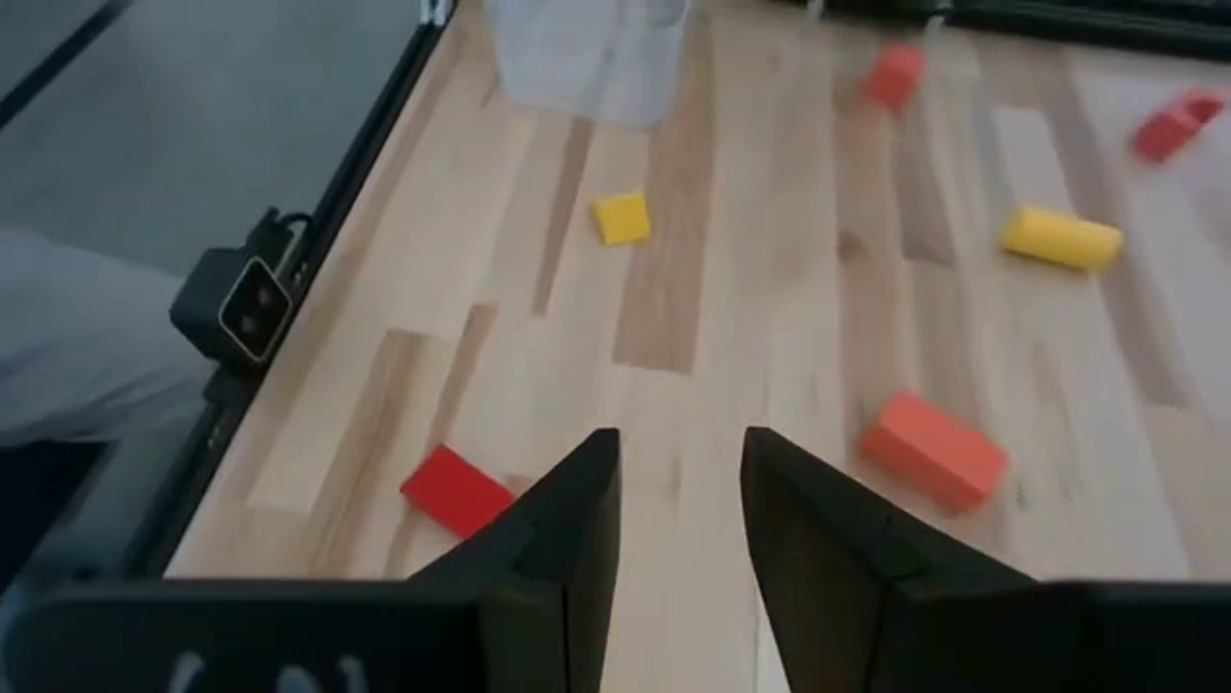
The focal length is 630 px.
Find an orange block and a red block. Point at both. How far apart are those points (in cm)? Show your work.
Orange block: pixel (943, 455), depth: about 30.8 cm
Red block: pixel (451, 489), depth: about 29.8 cm
Gap in the image plane: about 24.2 cm
Depth gap = 30.8 - 29.8 = 1.0 cm
Total distance = sqrt(gap in the image plane^2 + depth gap^2) = sqrt(24.2^2 + 1.0^2) = 24.2 cm
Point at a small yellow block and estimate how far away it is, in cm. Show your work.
Position in the image: (622, 214)
Edges: (599, 224), (646, 213)
Span in the image = sqrt((646 - 599)^2 + (224 - 213)^2) = 48 px
Real span: about 3.1 cm
Depth = focal length * real span / span in the image = 630 * 3.1 / 48 = 40.7 cm
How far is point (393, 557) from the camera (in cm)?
29.4
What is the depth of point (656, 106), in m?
0.447
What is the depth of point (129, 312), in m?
0.431
